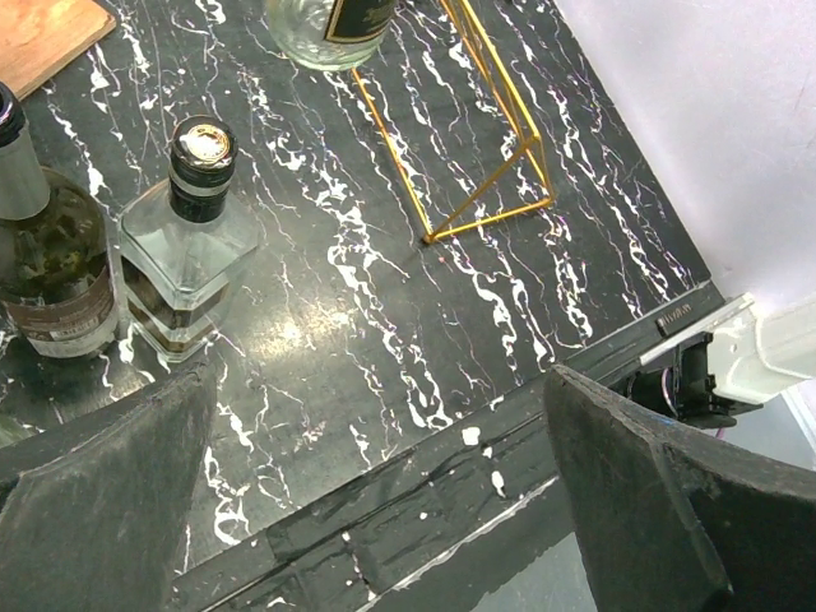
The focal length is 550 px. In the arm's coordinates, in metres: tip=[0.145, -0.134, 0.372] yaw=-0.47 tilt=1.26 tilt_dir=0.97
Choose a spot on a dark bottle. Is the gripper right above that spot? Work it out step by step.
Dark bottle: pixel (26, 235)
Going straight down, the gripper lands at: (215, 470)
Offset right in the picture ≈ -0.126 m
Offset up in the picture ≈ 0.094 m
Picture right, in the arm's axes = (cos(yaw), sin(yaw)) = (cos(-0.47), sin(-0.47)) = (0.892, -0.453)
Picture up, in the arm's axes = (-sin(yaw), cos(yaw)) = (0.453, 0.892)
Move = offset right × picture right + offset up × picture up = -0.126 × (0.892, -0.453) + 0.094 × (0.453, 0.892) = (-0.070, 0.141) m
Goal = tip + move = (0.145, -0.134) + (-0.070, 0.141) = (0.075, 0.007) m
Length of the move = √((-0.070)² + 0.141²) = 0.157 m
Lined up (within 0.02 m)? 0.157 ≥ 0.02, so no
